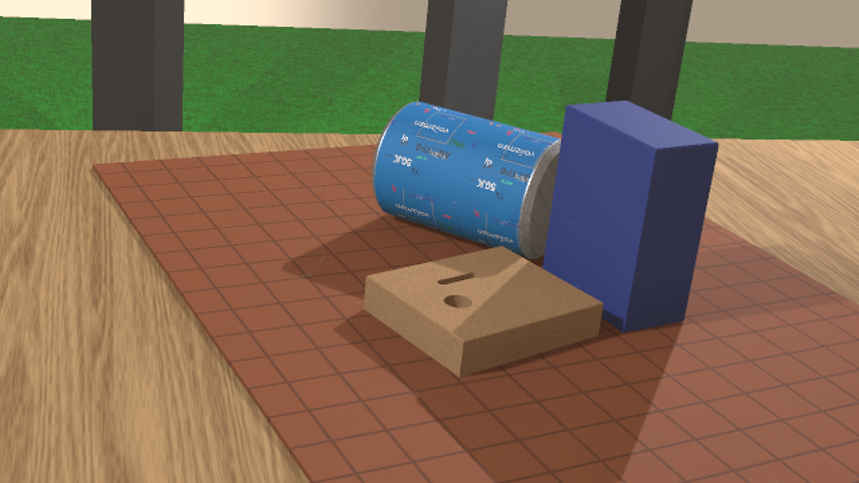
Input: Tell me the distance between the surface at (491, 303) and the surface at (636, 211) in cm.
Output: 9.0
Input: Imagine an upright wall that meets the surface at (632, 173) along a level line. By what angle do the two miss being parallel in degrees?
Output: 0
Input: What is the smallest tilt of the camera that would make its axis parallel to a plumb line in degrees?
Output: 67
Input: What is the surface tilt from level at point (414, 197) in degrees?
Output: 75
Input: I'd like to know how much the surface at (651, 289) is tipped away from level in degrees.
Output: 90
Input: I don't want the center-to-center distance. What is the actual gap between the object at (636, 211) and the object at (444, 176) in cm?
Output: 0.9
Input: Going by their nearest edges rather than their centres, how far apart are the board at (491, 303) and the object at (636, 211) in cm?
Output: 1.5
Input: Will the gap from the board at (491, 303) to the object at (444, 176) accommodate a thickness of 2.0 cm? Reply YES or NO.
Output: NO
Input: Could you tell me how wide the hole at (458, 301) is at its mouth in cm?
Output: 1.5
